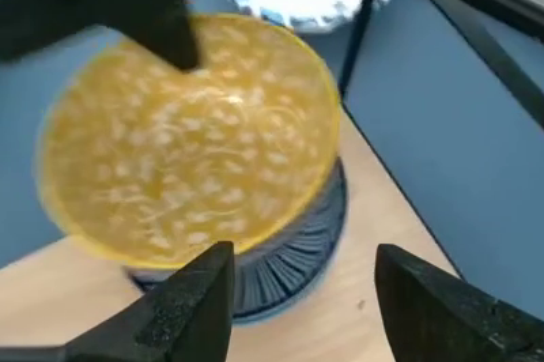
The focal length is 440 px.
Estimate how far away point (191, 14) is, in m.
0.19
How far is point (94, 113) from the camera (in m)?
0.21
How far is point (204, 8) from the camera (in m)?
0.43
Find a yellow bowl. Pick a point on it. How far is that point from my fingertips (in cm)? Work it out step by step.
Where the fingertips would meet: pixel (309, 261), depth ≈ 10.9 cm
Yellow bowl: pixel (187, 157), depth ≈ 21.9 cm
Forward = object depth - fingertip depth = 21.9 - 10.9 = 11.0 cm
Right of the fingertips ≈ -5.0 cm
Down from the fingertips ≈ -3.3 cm
Total distance = √(forward² + right² + down²) = √(11.0² + (-5.0)² + (-3.3)²) = 12.5 cm
